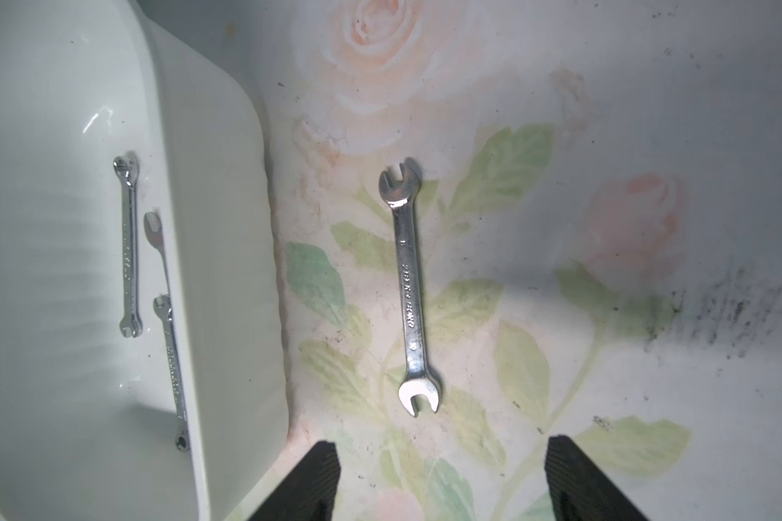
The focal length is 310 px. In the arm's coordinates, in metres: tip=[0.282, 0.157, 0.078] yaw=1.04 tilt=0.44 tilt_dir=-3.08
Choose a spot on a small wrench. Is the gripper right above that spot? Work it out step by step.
Small wrench: at (397, 191)
Where the gripper would land: (466, 362)
Offset right in the picture ≈ -0.035 m
Offset up in the picture ≈ 0.081 m
Picture right, in the arm's axes = (cos(yaw), sin(yaw)) = (cos(1.04), sin(1.04)) = (0.506, 0.862)
Picture up, in the arm's axes = (-sin(yaw), cos(yaw)) = (-0.862, 0.506)
Move = offset right * picture right + offset up * picture up = -0.035 * (0.506, 0.862) + 0.081 * (-0.862, 0.506) = (-0.088, 0.011) m
Goal = tip + move = (0.282, 0.157) + (-0.088, 0.011) = (0.194, 0.168) m
Length of the move = sqrt((-0.088)^2 + 0.011^2) = 0.089 m
Lined up (within 0.02 m)? 0.089 >= 0.02, so no
